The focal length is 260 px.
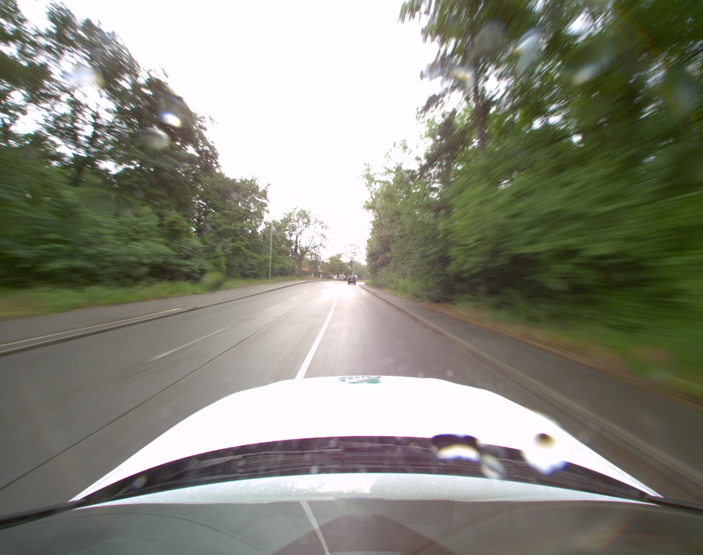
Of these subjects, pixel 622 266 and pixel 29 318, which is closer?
pixel 622 266

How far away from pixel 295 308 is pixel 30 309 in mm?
8499

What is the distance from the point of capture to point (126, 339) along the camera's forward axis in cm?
634

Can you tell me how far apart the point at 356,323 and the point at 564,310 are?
543 centimetres

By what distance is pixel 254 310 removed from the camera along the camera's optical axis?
11.3 m

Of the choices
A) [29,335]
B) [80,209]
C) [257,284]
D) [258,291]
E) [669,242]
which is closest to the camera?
[669,242]

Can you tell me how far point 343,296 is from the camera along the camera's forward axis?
62.5ft

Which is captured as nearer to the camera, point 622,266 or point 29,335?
point 622,266

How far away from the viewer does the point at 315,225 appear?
209 feet

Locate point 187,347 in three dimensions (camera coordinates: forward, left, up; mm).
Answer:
(5665, 3641, -1513)

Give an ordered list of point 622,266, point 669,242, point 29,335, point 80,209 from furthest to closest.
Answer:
point 80,209 > point 29,335 > point 622,266 > point 669,242

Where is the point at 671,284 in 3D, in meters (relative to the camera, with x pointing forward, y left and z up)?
(3.78, -4.54, -0.12)

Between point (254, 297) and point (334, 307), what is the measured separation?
725 cm

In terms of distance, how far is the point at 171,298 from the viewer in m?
13.8

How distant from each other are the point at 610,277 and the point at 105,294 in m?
16.1

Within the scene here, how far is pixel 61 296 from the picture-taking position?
971 cm

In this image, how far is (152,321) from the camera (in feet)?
28.0

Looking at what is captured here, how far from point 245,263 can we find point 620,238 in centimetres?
3173

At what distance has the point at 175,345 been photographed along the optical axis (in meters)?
5.79

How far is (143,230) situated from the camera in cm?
1587

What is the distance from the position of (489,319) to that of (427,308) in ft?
13.4

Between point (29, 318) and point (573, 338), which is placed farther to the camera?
point (29, 318)

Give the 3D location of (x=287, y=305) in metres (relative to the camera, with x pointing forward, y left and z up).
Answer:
(13.45, 3.53, -1.47)
